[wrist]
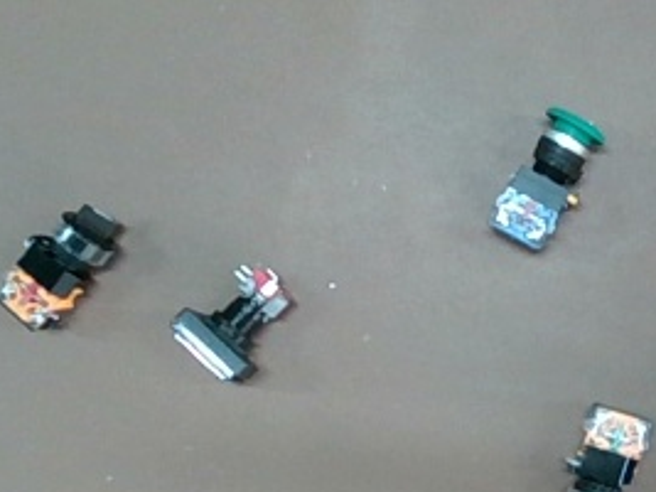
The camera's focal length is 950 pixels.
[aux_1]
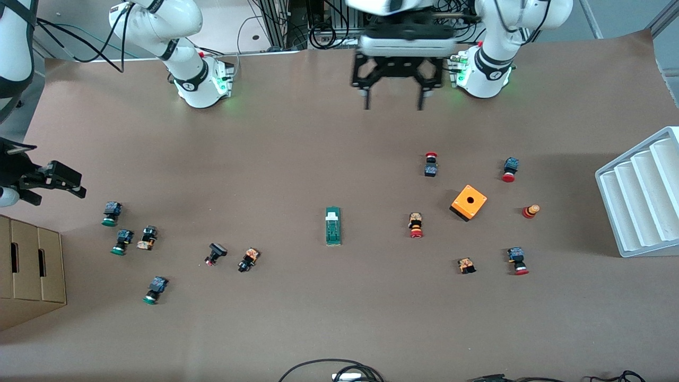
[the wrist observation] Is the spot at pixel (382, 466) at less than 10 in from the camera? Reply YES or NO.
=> NO
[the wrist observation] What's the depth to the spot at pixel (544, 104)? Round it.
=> 22 in or so.
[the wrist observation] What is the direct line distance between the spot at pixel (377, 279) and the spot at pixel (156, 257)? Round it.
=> roughly 5 in
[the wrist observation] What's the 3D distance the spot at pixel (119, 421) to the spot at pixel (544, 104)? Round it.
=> Roughly 13 in in a straight line.
